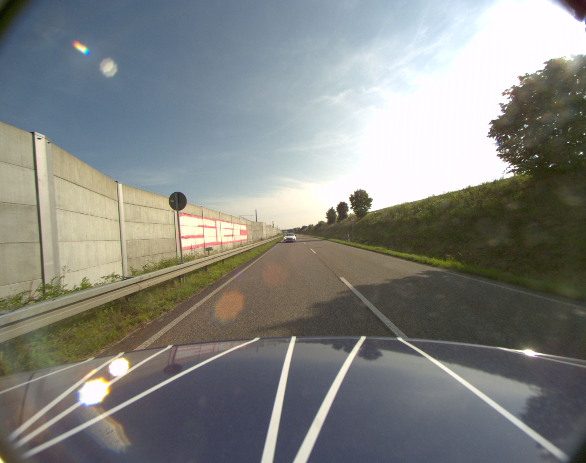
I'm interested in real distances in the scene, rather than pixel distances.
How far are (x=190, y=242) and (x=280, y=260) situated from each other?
9.99 meters

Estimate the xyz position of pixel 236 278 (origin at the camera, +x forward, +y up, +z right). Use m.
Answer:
(7.77, -1.68, -2.17)

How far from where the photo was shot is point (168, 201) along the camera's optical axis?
6442 millimetres

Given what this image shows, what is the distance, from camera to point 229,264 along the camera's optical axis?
10733 millimetres

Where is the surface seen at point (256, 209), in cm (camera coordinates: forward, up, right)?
(5361, 635, -974)

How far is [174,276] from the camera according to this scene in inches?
225

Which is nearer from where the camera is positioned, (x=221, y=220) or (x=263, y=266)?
(x=263, y=266)

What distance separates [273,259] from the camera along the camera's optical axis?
12.6 metres

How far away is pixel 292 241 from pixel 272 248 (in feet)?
40.9

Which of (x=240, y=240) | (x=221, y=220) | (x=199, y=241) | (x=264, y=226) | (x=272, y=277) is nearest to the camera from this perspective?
(x=272, y=277)

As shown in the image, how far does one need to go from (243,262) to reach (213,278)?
4006 mm

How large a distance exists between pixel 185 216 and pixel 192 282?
472 inches

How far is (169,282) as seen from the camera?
5.31 metres

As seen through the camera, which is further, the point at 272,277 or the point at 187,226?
the point at 187,226

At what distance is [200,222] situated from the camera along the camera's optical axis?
19978 mm

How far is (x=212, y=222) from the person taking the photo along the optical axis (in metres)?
22.7

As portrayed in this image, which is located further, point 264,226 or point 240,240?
point 264,226

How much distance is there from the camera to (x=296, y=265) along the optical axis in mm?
10215

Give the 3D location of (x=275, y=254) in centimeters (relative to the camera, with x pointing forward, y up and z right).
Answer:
(1585, -157, -144)

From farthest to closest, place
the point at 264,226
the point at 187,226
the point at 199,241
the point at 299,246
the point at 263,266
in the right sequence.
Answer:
1. the point at 264,226
2. the point at 299,246
3. the point at 199,241
4. the point at 187,226
5. the point at 263,266

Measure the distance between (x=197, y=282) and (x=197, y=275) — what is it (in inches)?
36.4

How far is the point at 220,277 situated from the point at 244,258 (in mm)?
5325

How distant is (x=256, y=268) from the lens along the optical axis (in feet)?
32.2
